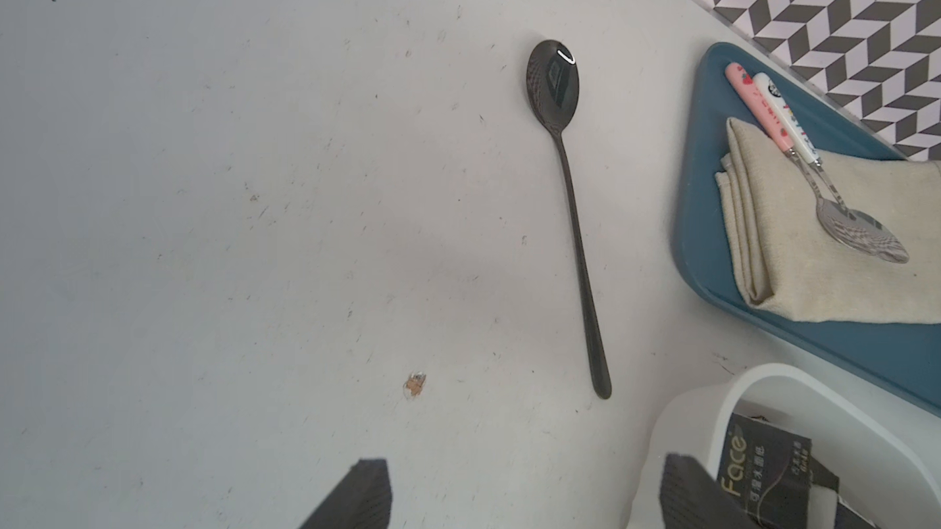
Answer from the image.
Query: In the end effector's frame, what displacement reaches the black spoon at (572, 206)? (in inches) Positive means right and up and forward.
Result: (1.9, -1.5, 7.5)
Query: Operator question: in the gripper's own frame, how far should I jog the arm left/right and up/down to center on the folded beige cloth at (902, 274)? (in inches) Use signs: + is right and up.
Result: (12.8, -4.5)
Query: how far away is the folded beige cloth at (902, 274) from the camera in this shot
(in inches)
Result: 13.9
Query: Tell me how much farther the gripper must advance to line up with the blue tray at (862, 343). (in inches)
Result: 7.6
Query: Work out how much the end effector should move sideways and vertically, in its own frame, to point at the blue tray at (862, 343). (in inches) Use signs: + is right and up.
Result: (10.9, -5.8)
